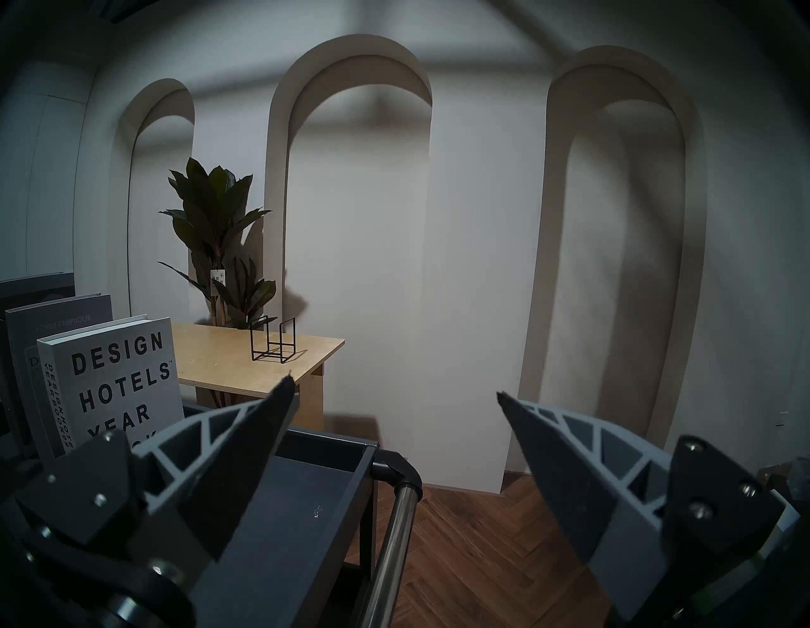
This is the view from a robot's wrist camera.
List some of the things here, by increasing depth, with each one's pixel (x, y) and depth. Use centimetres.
light wooden table: [210, 357]; 104.5 cm
black wire rack: [273, 349]; 116.4 cm
green leafy plant: [212, 220]; 130.2 cm

